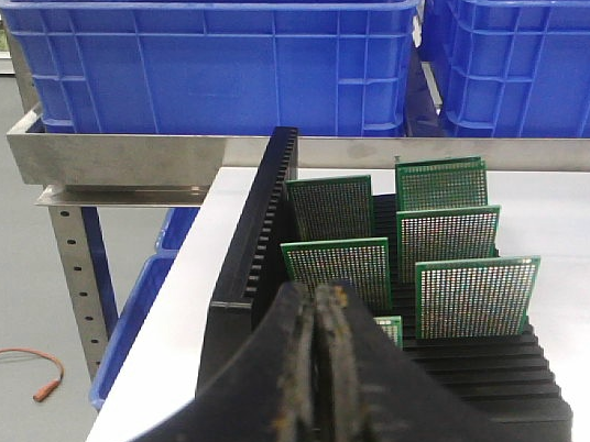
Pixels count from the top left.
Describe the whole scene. Several green boards dotted with small holes or pads stand upright in a black slotted rack on a white surface. Behind them, large blue bins rest on a metal frame, and a dark, blurry gripper reaches in from the bottom. On the left, a grey floor is visible with a thin orange-red cable lying on it.
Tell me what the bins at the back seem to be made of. They seem to be made of plastic.
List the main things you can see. I can see green perforated boards, a black slotted rack, blue plastic bins, a metal frame, a white surface and a dark gripper.
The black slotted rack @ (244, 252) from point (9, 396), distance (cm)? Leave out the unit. 122.0
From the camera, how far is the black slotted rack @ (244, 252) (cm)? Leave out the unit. 29.5
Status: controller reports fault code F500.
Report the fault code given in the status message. The fault code is F500.
